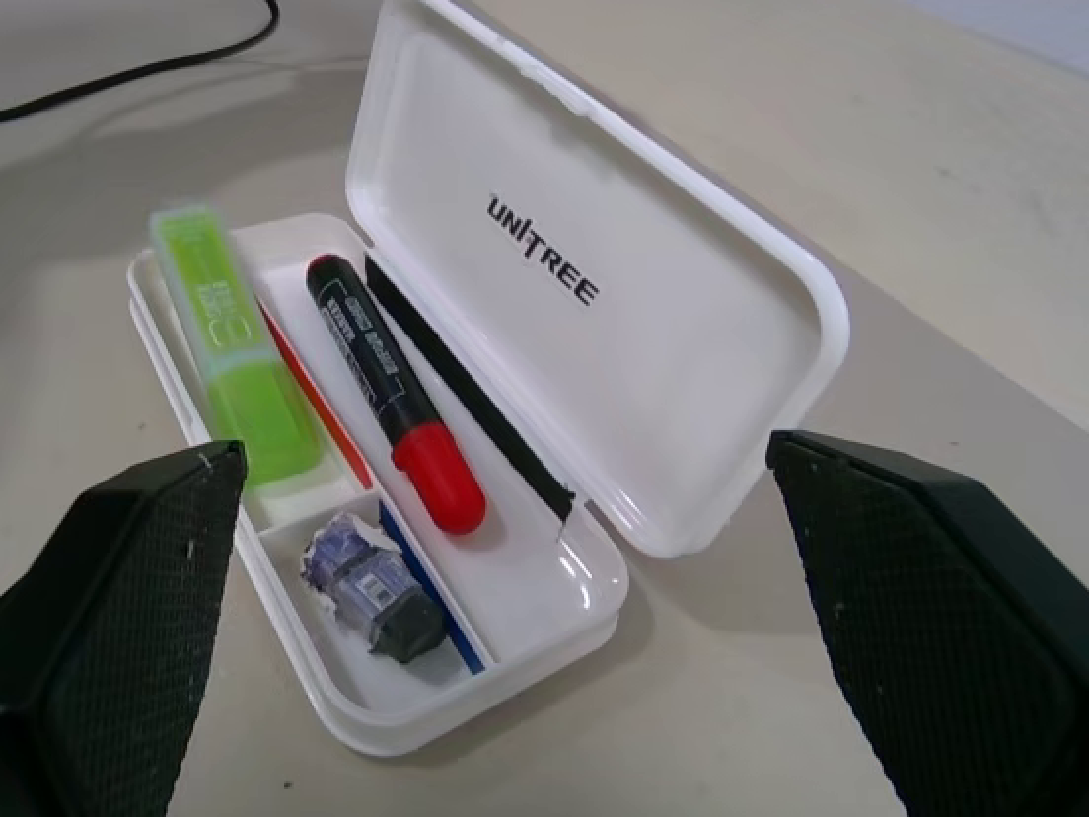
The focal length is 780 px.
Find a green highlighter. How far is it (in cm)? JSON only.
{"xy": [257, 405], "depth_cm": 23.8}
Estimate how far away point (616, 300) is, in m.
0.225
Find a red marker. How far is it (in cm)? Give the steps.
Position in the image: (425, 448)
Edge pixels: (372, 407), (419, 380)
Size in pixels = √((419 - 372)² + (407 - 380)²) = 54 px
True size ≈ 1.7 cm
Distance from the camera = focal length × true size / size in pixels = 780 × 1.7 / 54 = 24.6 cm
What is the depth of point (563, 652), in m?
0.201
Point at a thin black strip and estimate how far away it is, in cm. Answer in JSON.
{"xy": [517, 450], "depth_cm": 24.6}
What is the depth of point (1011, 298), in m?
0.366
